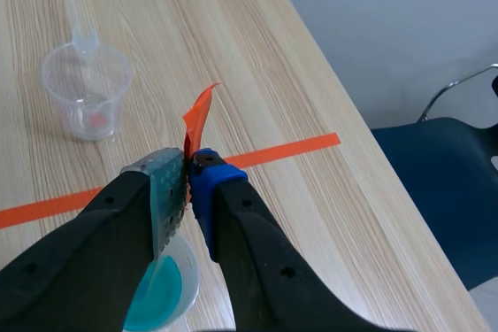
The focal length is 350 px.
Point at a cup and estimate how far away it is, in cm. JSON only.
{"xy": [86, 75], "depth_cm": 46.8}
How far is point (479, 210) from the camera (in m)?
0.838
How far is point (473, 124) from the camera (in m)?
1.145
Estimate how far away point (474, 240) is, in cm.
79.5
